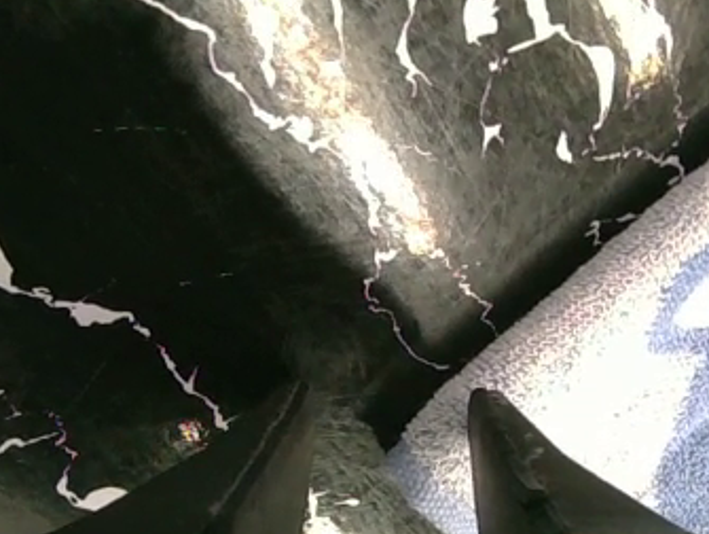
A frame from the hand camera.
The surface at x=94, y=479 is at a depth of 14.4 centimetres.
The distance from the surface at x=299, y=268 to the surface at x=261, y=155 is 2.1 centimetres.
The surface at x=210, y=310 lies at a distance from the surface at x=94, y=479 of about 3.7 centimetres.
